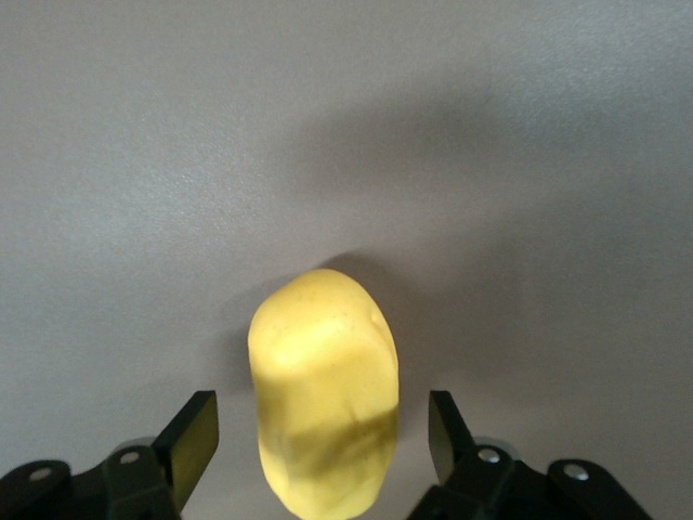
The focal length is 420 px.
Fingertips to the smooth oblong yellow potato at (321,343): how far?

around 49mm

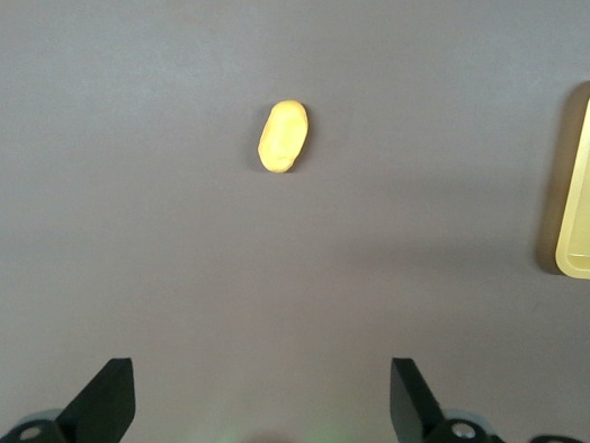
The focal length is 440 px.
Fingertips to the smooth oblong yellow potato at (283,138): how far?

around 415mm

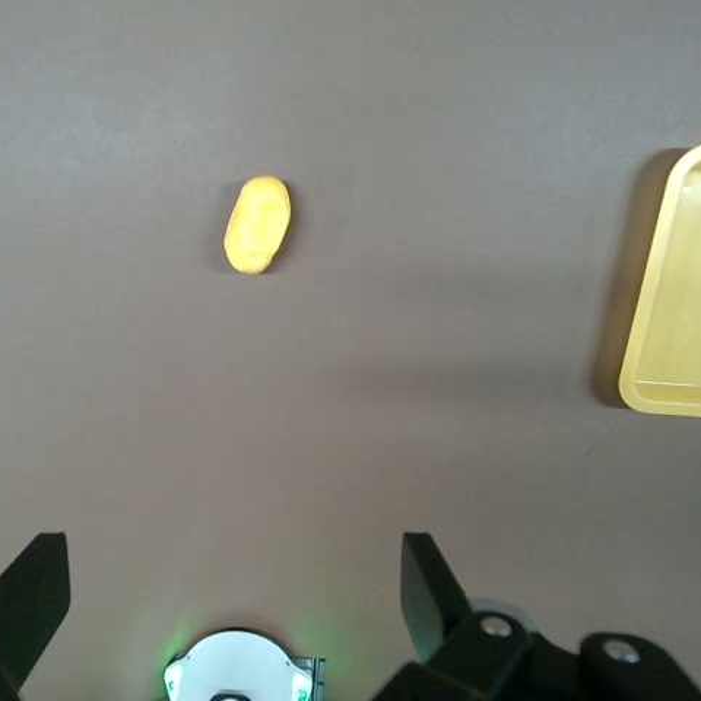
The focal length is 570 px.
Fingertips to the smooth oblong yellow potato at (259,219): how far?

around 405mm

